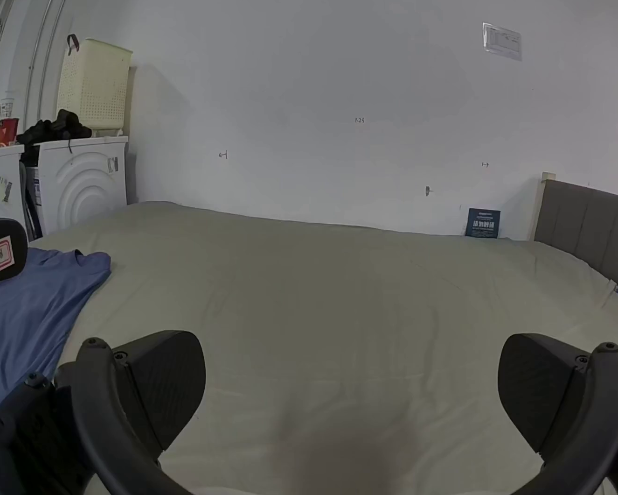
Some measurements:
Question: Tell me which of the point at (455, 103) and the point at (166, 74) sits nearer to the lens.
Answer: point at (455, 103)

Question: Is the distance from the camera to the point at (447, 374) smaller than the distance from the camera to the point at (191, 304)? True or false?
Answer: true

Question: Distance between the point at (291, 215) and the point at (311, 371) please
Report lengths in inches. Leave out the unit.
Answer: 36.0

